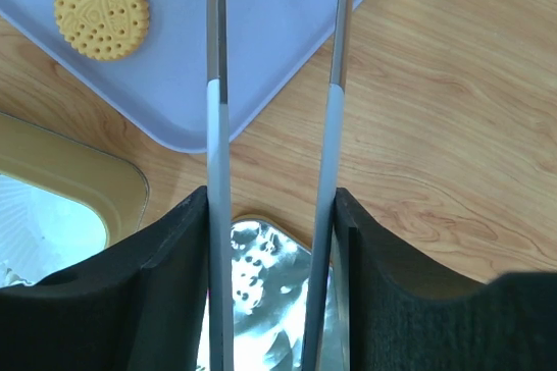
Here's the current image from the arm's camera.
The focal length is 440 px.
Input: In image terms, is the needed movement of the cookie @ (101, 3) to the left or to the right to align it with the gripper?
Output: right
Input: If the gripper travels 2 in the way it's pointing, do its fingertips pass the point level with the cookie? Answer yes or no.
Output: no
